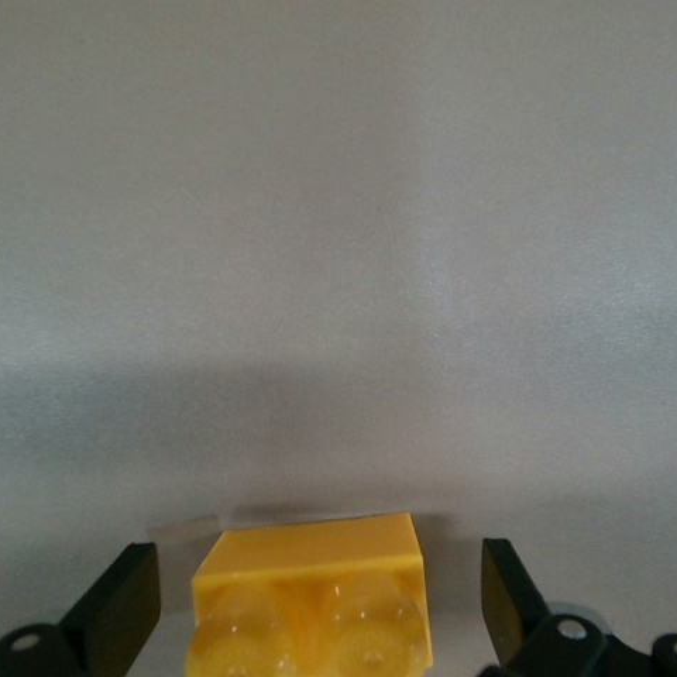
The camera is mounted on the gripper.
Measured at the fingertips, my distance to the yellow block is 0.7 in.
